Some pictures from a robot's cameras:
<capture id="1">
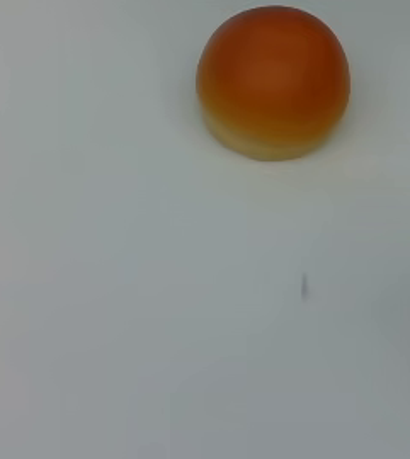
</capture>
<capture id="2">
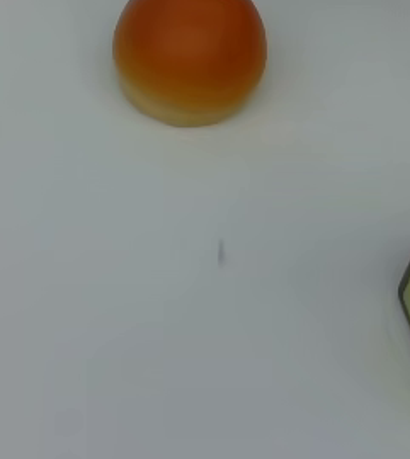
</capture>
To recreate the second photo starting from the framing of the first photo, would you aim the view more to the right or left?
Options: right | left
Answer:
right
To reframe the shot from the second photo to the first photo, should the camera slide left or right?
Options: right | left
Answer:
left
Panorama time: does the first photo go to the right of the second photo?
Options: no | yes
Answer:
no
